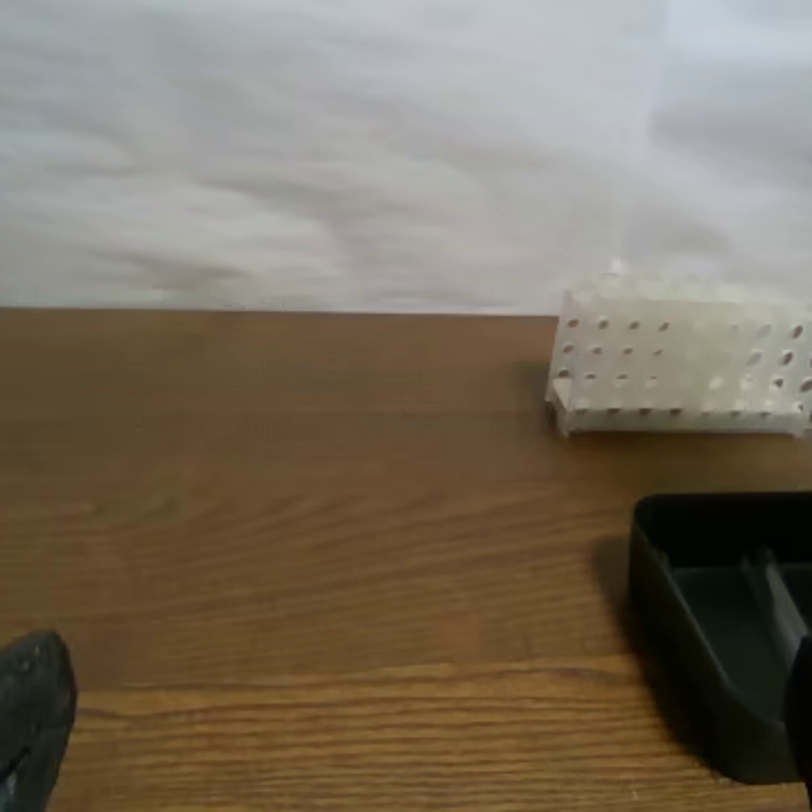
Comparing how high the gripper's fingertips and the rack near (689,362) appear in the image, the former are lower.
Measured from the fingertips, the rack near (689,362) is 43 cm away.
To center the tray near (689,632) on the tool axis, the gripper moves 10 cm right and 14 cm down.
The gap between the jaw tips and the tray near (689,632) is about 23 cm.
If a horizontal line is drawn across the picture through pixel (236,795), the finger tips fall above it.
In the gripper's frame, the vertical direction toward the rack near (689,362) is down.
